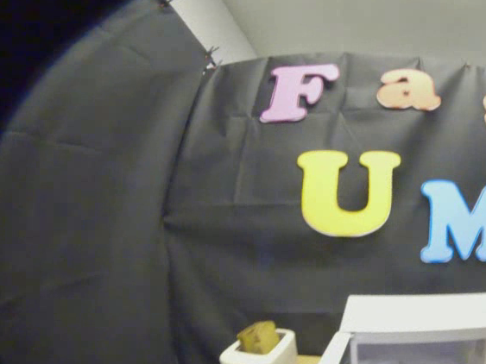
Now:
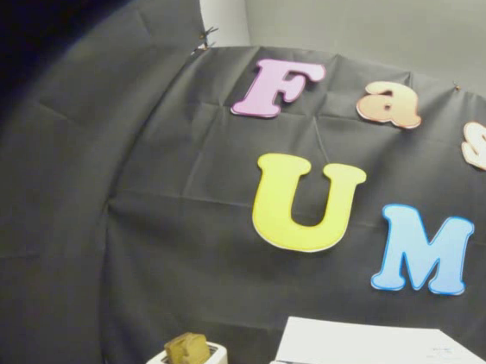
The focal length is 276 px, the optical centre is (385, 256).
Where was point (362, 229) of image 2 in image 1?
[406, 208]
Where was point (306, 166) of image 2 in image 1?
[343, 159]
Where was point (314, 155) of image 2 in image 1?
[348, 147]
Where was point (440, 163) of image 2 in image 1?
[467, 137]
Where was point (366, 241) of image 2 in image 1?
[411, 218]
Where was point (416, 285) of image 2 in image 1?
[464, 255]
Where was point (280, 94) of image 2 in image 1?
[302, 97]
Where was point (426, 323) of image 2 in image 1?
[478, 288]
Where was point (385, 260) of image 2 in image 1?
[431, 234]
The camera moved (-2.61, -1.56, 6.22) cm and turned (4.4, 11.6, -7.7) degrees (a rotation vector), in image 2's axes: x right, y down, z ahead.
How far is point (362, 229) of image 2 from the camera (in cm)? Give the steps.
In image 1: (406, 208)
Lens distortion: too large to triangulate
Estimated depth ≈ 88.2 cm
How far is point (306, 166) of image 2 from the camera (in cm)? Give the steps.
In image 1: (343, 159)
Lens distortion: too large to triangulate
Estimated depth ≈ 81.9 cm
